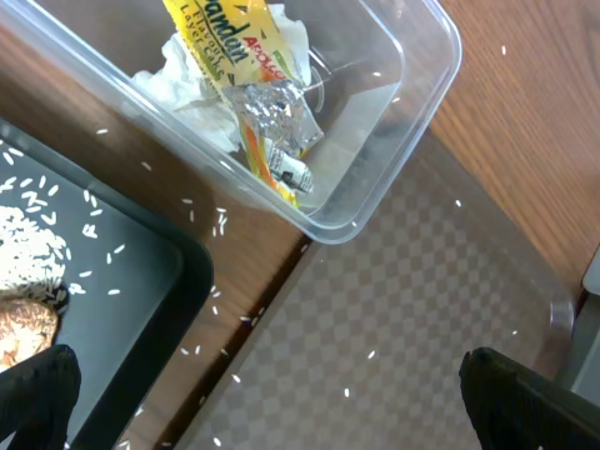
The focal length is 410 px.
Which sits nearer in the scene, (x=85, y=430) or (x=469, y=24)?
(x=85, y=430)

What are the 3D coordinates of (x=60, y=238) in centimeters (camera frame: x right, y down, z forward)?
(-13.4, 0.7, 21.8)

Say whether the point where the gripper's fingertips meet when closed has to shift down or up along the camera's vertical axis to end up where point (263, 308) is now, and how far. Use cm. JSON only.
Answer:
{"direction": "down", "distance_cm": 2.4}

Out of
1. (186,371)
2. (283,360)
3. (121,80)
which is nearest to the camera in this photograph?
(121,80)

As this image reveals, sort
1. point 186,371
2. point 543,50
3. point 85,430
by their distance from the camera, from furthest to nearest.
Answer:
1. point 543,50
2. point 186,371
3. point 85,430

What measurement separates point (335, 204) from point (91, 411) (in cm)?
18.6

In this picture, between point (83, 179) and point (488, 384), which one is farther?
point (83, 179)

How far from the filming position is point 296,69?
248 mm

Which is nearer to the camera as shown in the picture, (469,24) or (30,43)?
(30,43)

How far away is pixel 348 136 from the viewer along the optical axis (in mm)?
246

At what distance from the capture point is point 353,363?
0.314 meters

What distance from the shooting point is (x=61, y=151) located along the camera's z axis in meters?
0.217

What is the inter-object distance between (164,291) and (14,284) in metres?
0.080

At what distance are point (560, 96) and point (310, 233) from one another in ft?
1.172

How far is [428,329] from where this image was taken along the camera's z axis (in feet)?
1.132

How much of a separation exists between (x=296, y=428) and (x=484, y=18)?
367 mm

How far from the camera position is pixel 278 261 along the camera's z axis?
283 millimetres

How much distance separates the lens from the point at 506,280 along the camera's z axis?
38.4cm

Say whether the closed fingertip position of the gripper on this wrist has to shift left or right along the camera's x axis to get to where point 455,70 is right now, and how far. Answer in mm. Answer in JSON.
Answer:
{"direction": "right", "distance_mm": 86}

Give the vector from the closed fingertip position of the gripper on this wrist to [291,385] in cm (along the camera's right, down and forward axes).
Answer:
(0.1, 8.1, 19.6)

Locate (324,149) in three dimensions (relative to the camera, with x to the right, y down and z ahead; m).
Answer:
(0.015, -0.047, 0.256)

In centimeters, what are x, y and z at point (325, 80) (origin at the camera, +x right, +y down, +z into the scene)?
(1.7, -9.9, 28.1)

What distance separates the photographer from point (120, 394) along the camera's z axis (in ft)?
0.754

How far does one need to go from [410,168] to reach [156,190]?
0.633 feet

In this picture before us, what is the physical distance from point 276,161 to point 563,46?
1.172 feet

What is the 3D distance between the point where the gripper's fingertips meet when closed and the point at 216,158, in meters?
0.092

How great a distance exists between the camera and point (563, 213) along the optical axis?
420mm
